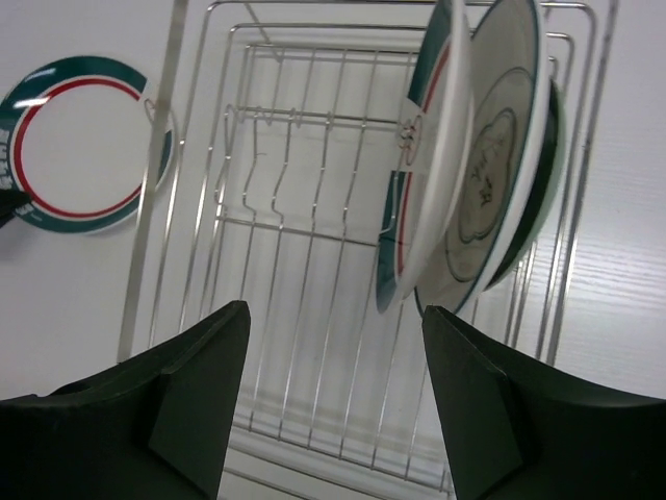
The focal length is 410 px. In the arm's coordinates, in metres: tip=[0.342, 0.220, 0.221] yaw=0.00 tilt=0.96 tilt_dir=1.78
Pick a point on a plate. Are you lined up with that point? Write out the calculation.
Plate: pixel (442, 156)
Where the gripper would land if lowered vertically: (409, 296)
Offset right in the image: about 0.038 m
Offset up in the image: about 0.067 m
Image right, in the arm's axes = (cos(yaw), sin(yaw)) = (cos(0.00), sin(0.00)) = (1.000, 0.000)
Image up, in the arm's axes = (-sin(yaw), cos(yaw)) = (0.000, 1.000)
Move = offset right * image right + offset up * image up = 0.038 * (1.000, 0.000) + 0.067 * (0.000, 1.000) = (0.038, 0.067) m
Target = tip + move = (0.342, 0.220) + (0.038, 0.067) = (0.380, 0.287) m
Length of the move = sqrt(0.038^2 + 0.067^2) = 0.077 m
Lined up (within 0.02 m)? 0.077 >= 0.02, so no
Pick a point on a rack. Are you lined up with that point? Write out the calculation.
Rack: pixel (266, 219)
Where the gripper would land if lowered vertically: (409, 296)
Offset right in the image: about -0.140 m
Offset up in the image: about 0.076 m
Image right, in the arm's axes = (cos(yaw), sin(yaw)) = (cos(0.00), sin(0.00)) = (1.000, 0.000)
Image up, in the arm's axes = (-sin(yaw), cos(yaw)) = (0.000, 1.000)
Move = offset right * image right + offset up * image up = -0.140 * (1.000, 0.000) + 0.076 * (0.000, 1.000) = (-0.140, 0.076) m
Target = tip + move = (0.342, 0.220) + (-0.140, 0.076) = (0.202, 0.296) m
Length of the move = sqrt((-0.140)^2 + 0.076^2) = 0.159 m
Lined up (within 0.02 m)? 0.159 >= 0.02, so no
